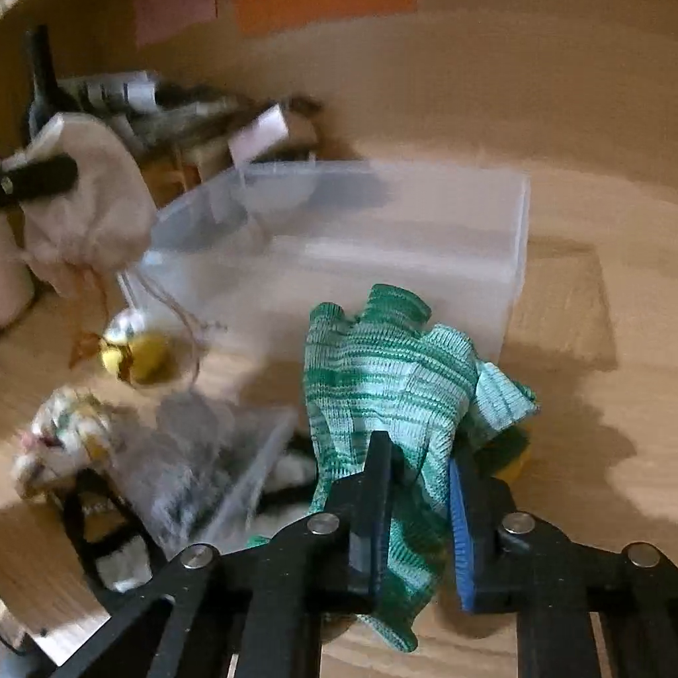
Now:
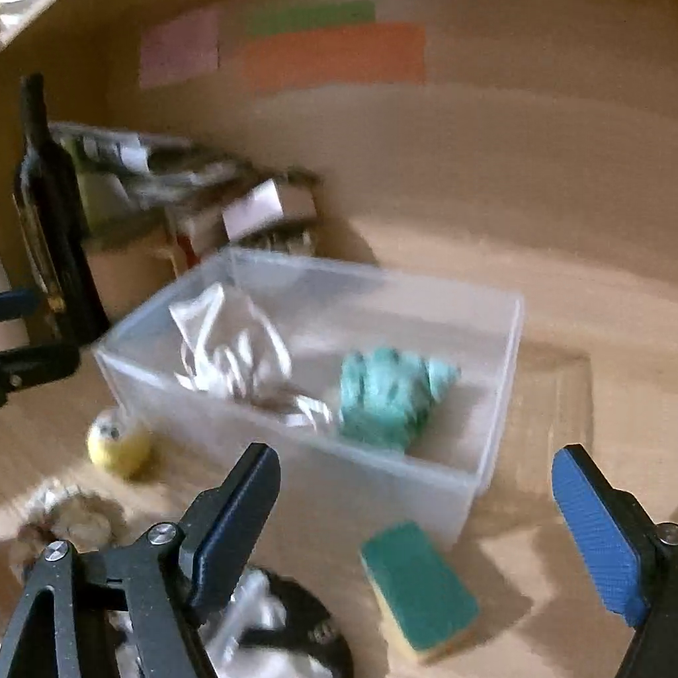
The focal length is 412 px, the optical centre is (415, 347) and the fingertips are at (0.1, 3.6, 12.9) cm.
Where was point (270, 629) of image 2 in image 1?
[301, 484]
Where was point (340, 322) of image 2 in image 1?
[352, 226]
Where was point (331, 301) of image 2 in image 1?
[342, 212]
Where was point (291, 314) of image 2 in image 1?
[304, 225]
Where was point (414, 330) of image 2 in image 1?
[425, 229]
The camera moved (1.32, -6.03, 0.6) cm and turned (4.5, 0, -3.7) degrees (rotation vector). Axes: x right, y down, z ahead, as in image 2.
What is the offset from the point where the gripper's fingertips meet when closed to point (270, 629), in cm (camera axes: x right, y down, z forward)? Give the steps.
Match in image 1: (301, 484)
Lens distortion: too large to triangulate
Estimated depth ~ 14.2 cm
Right of the camera ~ -6.4 cm
Down from the camera ~ 12.5 cm
Offset = (right, down, depth) - fingertips = (-6.4, 12.5, 14.2) - (0.1, 3.6, 12.9) = (-6.5, 8.9, 1.3) cm
Would closing now pinch that exact spot? no
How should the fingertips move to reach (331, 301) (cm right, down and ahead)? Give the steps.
Match in image 1: (342, 212)
Lens distortion: too large to triangulate
Estimated depth ~ 32.5 cm
Right of the camera = (x - centre x) * depth / focal length = (331 - 415) * 32.5 / 412 = -6.6 cm
Down from the camera = (y - centre y) * depth / focal length = (301 - 347) * 32.5 / 412 = -3.6 cm
Offset = (right, down, depth) - fingertips = (-6.6, -3.6, 32.5) - (0.1, 3.6, 12.9) = (-6.7, -7.2, 19.6) cm
Would closing now pinch that exact spot? no
